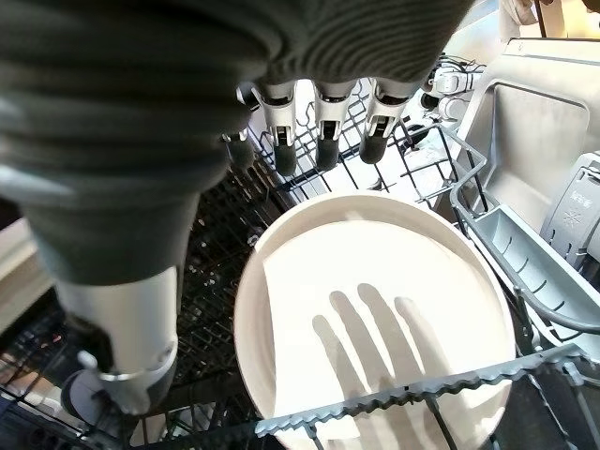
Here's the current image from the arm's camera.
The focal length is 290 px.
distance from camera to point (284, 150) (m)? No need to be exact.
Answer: Roughly 0.18 meters
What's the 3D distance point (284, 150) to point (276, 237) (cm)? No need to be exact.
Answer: Roughly 9 centimeters
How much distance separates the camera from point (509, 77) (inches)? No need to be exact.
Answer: Roughly 14 inches
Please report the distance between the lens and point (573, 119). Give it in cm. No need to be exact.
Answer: Roughly 27 centimeters
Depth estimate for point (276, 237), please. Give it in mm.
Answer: Roughly 252 millimeters
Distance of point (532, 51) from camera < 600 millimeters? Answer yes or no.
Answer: Yes
